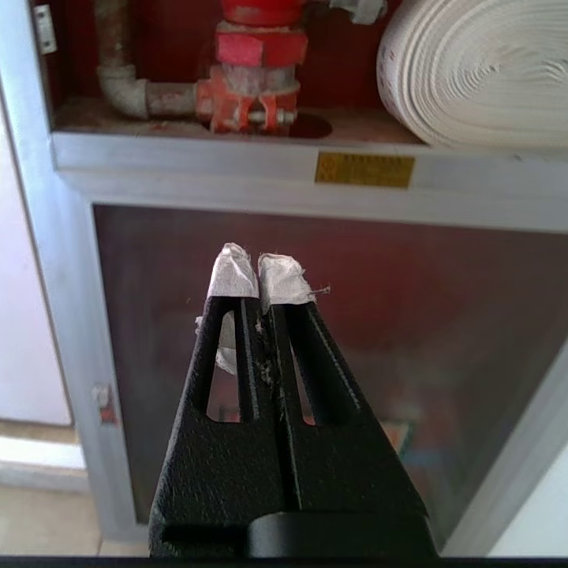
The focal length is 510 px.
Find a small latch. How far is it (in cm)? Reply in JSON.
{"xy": [105, 403], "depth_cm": 74.7}
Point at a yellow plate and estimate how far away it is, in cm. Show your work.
Position in the image: (364, 168)
Endpoints: (315, 166), (413, 172)
Apparent size = √((413 − 315)² + (172 − 166)²) = 98 px
Physical size ≈ 9.3 cm
Depth = focal length × physical size ÷ apparent size = 510 × 9.3 ÷ 98 = 48.4 cm
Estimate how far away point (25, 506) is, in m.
1.222
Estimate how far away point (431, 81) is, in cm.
47.1
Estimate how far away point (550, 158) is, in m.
0.468
